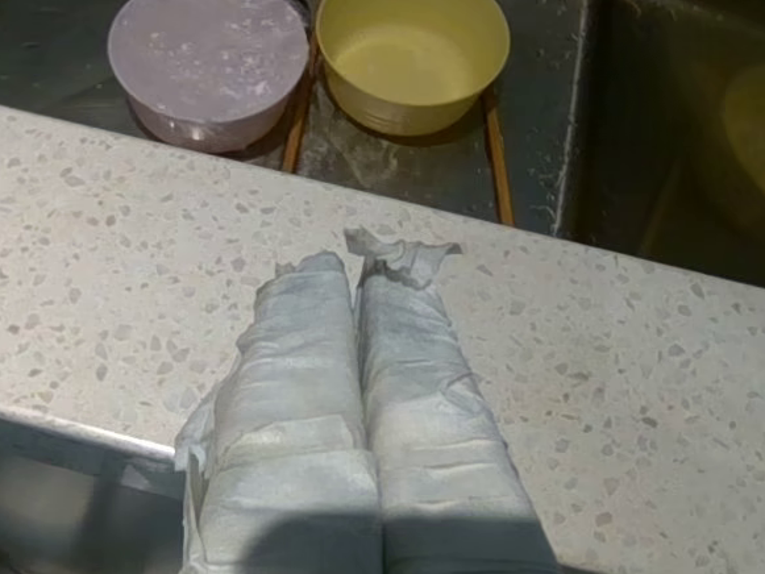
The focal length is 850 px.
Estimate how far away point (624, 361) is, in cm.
23.5
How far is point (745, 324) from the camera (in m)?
0.24
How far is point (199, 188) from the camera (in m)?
0.26
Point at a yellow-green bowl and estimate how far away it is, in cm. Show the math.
Location: (411, 25)
Edges: (326, 68), (506, 23)
Size in the image = sqrt((506 - 326)^2 + (68 - 23)^2) = 186 px
True size: about 11.5 cm
Depth = focal length * true size / size in the image = 850 * 11.5 / 186 = 52.6 cm
